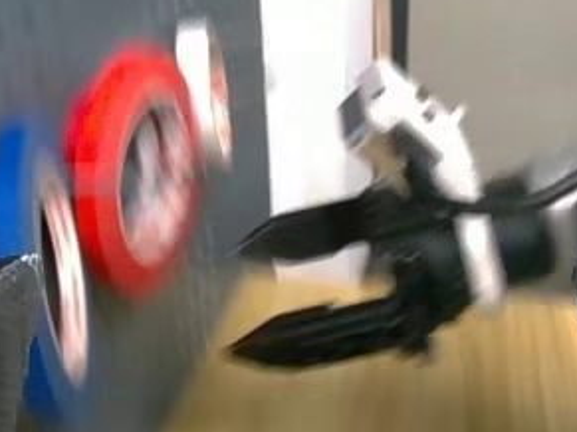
the point at column 369, row 236 distance to camera (m):
0.40
the point at column 429, row 385 camera distance (m):
0.53
the point at column 54, row 38 range from camera (m):
0.33
distance from camera to the point at column 363, row 100 (m):
0.37
the point at column 112, row 113 → the point at column 369, row 236 length (m):
0.14
